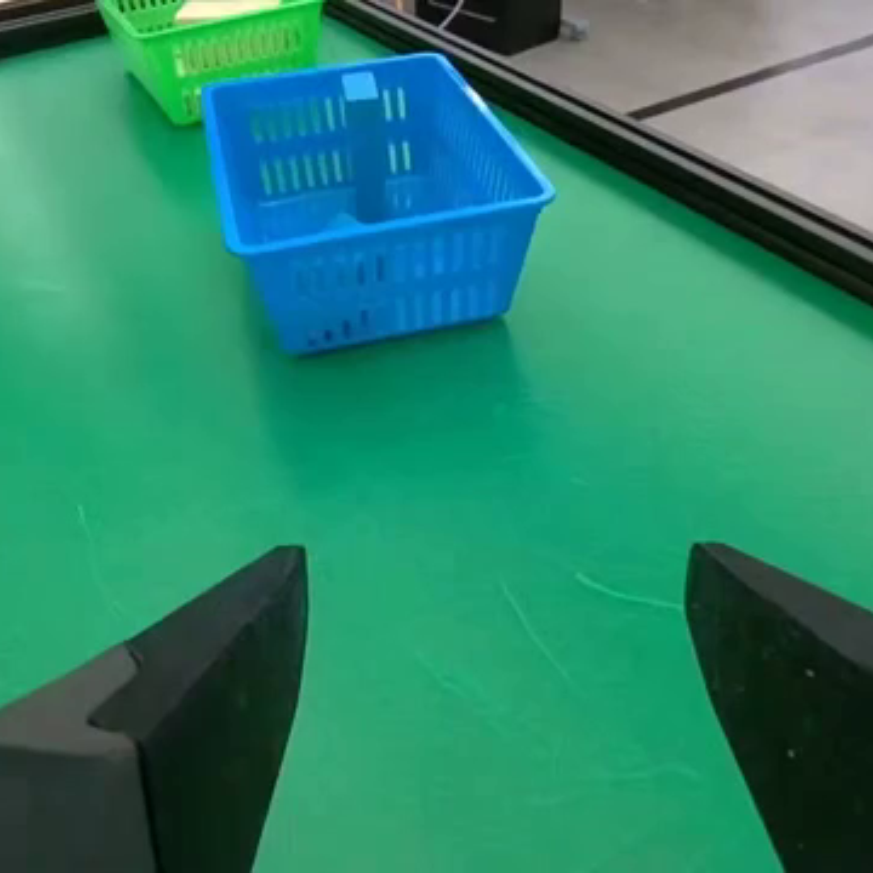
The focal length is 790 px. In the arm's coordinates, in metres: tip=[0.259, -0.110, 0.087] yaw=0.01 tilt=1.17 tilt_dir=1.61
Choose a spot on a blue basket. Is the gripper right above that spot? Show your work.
Blue basket: at (384, 192)
Spot straight below the gripper: (489, 833)
Gap right in the picture ≈ -0.030 m
Gap up in the picture ≈ 0.266 m
Picture right, in the arm's axes = (cos(yaw), sin(yaw)) = (cos(0.01), sin(0.01)) = (1.000, 0.010)
Picture up, in the arm's axes = (-sin(yaw), cos(yaw)) = (-0.010, 1.000)
Move = gap right × picture right + gap up × picture up = -0.030 × (1.000, 0.010) + 0.266 × (-0.010, 1.000) = (-0.033, 0.266) m
New position = tip + move = (0.259, -0.110) + (-0.033, 0.266) = (0.226, 0.156) m
Length of the move = √((-0.033)² + 0.266²) = 0.268 m
Lined up (within 0.02 m)? 0.268 ≥ 0.02, so no
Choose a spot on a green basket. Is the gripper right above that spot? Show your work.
Green basket: at (180, 56)
Spot straight below the gripper: (489, 833)
Gap right in the picture ≈ -0.143 m
Gap up in the picture ≈ 0.383 m
Picture right, in the arm's axes = (cos(yaw), sin(yaw)) = (cos(0.01), sin(0.01)) = (1.000, 0.010)
Picture up, in the arm's axes = (-sin(yaw), cos(yaw)) = (-0.010, 1.000)
Move = gap right × picture right + gap up × picture up = -0.143 × (1.000, 0.010) + 0.383 × (-0.010, 1.000) = (-0.147, 0.382) m
New position = tip + move = (0.259, -0.110) + (-0.147, 0.382) = (0.112, 0.272) m
Length of the move = √((-0.147)² + 0.382²) = 0.409 m
Lined up (within 0.02 m)? 0.409 ≥ 0.02, so no
